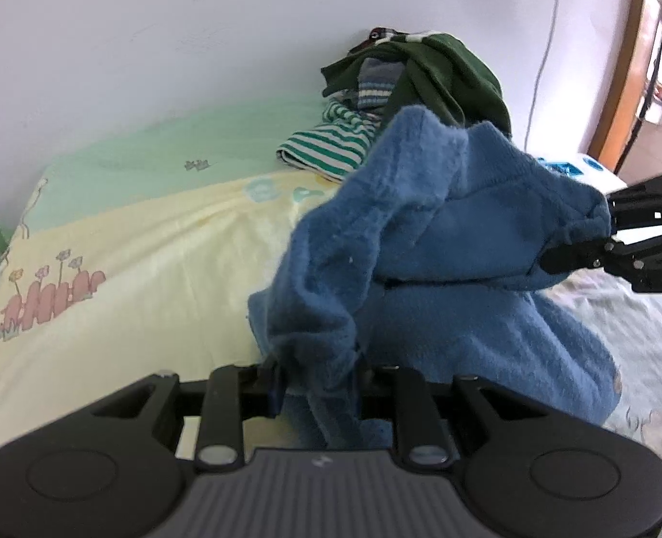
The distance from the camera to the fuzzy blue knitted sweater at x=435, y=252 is 18.9 centimeters.
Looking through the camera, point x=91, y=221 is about 32.5 centimeters away.
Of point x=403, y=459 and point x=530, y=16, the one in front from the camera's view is point x=403, y=459.
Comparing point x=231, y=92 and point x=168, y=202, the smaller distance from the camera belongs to point x=168, y=202.
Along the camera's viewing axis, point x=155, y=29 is 38.9 centimeters out.
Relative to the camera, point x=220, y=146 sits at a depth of 46.1 centimeters.
